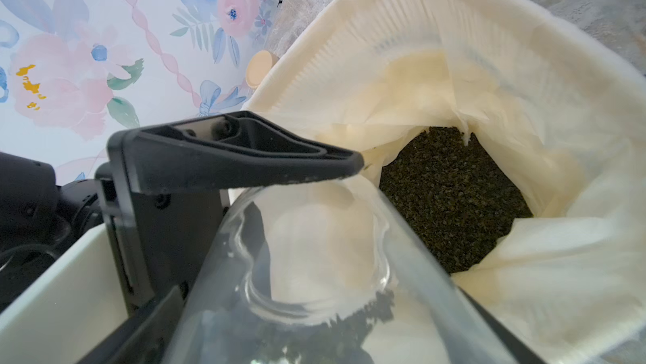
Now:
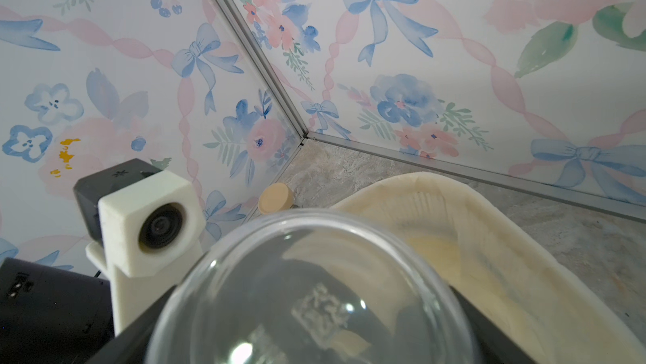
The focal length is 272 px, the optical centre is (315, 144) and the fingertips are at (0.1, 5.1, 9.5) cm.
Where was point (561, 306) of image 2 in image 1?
[552, 71]
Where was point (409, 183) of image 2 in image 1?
out of view
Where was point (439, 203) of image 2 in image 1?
[414, 0]
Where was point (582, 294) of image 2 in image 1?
[574, 45]
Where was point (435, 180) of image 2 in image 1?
out of view
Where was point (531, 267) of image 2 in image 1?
[519, 36]
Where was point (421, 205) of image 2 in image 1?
[396, 12]
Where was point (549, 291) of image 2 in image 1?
[539, 58]
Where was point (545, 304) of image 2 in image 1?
[537, 78]
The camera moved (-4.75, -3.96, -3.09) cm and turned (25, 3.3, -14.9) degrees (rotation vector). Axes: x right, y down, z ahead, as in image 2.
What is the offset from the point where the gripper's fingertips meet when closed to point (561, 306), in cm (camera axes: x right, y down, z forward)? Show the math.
Same point in image 1: (552, 71)
Lens distortion: small, but non-square pixels can throw off triangulation
Depth ≈ 18.9 cm
Right of the camera ≈ 17.2 cm
Down from the camera ≈ 10.5 cm
From the fingertips = (right, down, depth) - fingertips = (17.2, 10.5, 18.9) - (0.1, 5.1, 9.5) = (17.1, 5.4, 9.4) cm
Is that point where the fingertips would close? no
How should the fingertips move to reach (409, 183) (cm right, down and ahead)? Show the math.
Same point in image 1: out of view, so can't triangulate
Depth ≈ 27.7 cm
Right of the camera ≈ 9.6 cm
Down from the camera ≈ 3.7 cm
From the fingertips = (right, down, depth) - fingertips = (9.6, 3.7, 27.7) - (0.1, 5.1, 9.5) = (9.5, -1.4, 18.2) cm
Is that point where the fingertips would close? no
